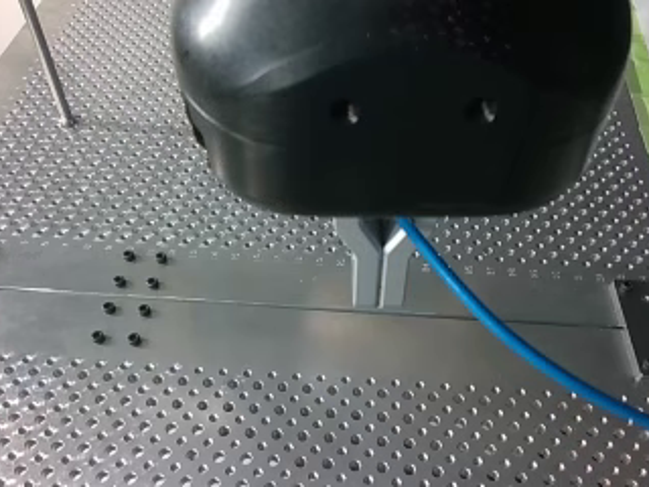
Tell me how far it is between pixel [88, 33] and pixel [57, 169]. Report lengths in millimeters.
About 273 mm.
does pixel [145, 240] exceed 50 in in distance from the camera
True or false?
False.
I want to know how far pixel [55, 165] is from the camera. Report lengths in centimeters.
About 66.4 cm.
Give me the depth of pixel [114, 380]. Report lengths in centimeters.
About 49.2 cm.
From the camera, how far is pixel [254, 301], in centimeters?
About 54.6 cm.
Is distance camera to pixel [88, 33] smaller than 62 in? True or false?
True.
